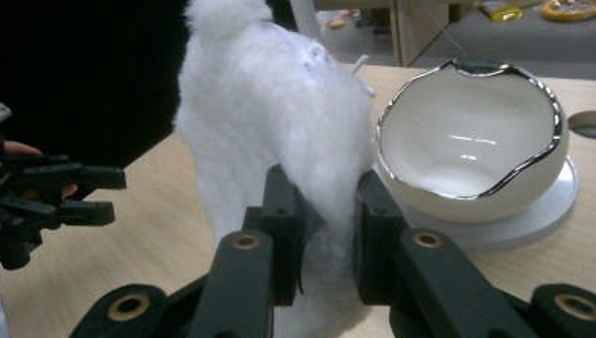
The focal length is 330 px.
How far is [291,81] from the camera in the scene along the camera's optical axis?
83 mm

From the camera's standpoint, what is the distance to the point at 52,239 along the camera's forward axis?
0.438 meters

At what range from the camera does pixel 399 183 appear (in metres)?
0.258

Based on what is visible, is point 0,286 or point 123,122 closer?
point 0,286

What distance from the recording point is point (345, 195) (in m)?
0.083

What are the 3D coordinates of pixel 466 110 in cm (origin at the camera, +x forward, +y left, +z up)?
(25.2, -12.7, 4.4)

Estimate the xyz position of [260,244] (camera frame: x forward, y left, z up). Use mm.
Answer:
(66, 7, -15)

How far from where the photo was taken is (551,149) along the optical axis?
8.43 inches

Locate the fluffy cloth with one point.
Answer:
(271, 111)

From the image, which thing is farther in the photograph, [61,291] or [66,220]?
[61,291]

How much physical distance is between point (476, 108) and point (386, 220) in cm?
22.1

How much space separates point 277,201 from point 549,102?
9.47 inches

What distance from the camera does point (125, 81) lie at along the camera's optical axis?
79.0 centimetres

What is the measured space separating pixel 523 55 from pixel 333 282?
6.475 ft

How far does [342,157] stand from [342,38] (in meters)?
2.512

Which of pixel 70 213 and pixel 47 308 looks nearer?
pixel 70 213

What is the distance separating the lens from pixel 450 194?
0.246m

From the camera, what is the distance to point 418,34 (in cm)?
183.1

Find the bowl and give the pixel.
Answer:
[470,153]
